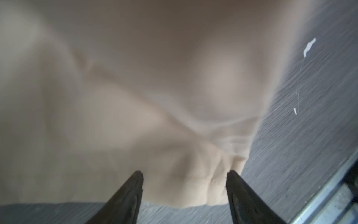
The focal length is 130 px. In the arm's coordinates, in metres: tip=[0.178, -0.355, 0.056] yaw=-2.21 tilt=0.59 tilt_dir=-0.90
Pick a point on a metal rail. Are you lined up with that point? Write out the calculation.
Metal rail: at (329, 193)
Where the gripper would land: (174, 162)
Error right in the image ≈ 0.206 m
Error up in the image ≈ -0.050 m
Image right, in the arm's axes = (cos(yaw), sin(yaw)) = (cos(-2.21), sin(-2.21)) = (-0.597, -0.803)
Image up, in the arm's axes = (-sin(yaw), cos(yaw)) = (0.803, -0.597)
Move = error right × image right + error up × image up = 0.206 × (-0.597, -0.803) + (-0.050) × (0.803, -0.597) = (-0.163, -0.136) m
New position = tip + move = (0.178, -0.355) + (-0.163, -0.136) = (0.015, -0.491) m
Length of the move = √((-0.163)² + (-0.136)²) = 0.212 m
Lined up (within 0.02 m)? 0.212 ≥ 0.02, so no
